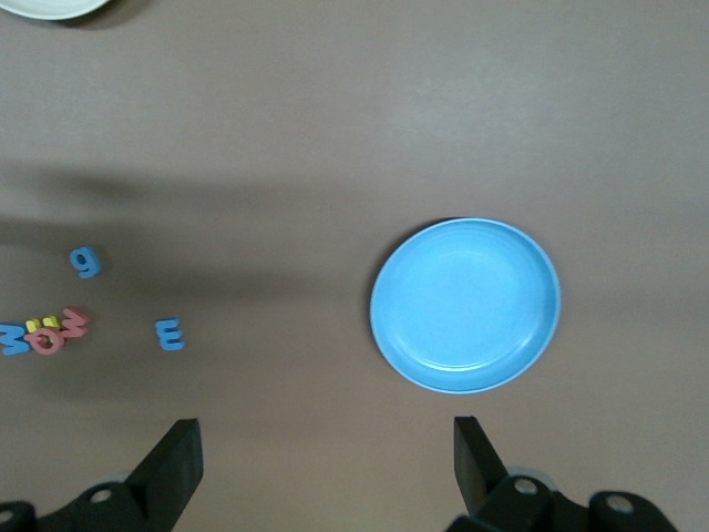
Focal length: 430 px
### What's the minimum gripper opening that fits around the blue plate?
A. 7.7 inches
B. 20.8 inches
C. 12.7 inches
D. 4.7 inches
A. 7.7 inches

